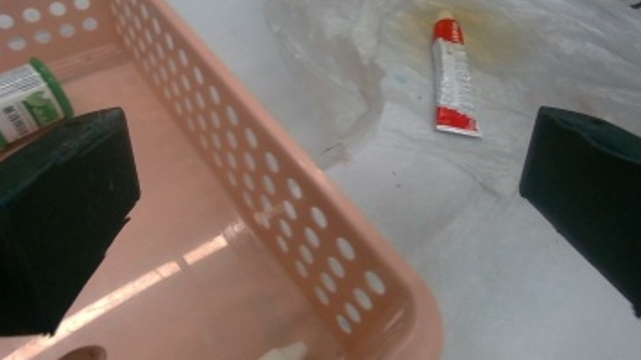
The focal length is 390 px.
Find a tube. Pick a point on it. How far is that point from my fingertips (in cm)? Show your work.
Where the fingertips would meet: pixel (327, 128), depth ≈ 10.8 cm
Tube: pixel (452, 79), depth ≈ 29.1 cm
Ahead = object depth - fingertip depth = 29.1 - 10.8 = 18.3 cm
Right of the fingertips ≈ 10.2 cm
Down from the fingertips ≈ -4.5 cm
Distance = sqrt(ahead^2 + right^2 + down^2) = sqrt(18.3^2 + 10.2^2 + (-4.5)^2) = 21.4 cm
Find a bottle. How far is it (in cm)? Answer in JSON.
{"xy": [2, 106], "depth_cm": 20.2}
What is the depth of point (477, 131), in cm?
27.1
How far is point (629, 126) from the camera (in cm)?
29.7
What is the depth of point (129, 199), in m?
0.080
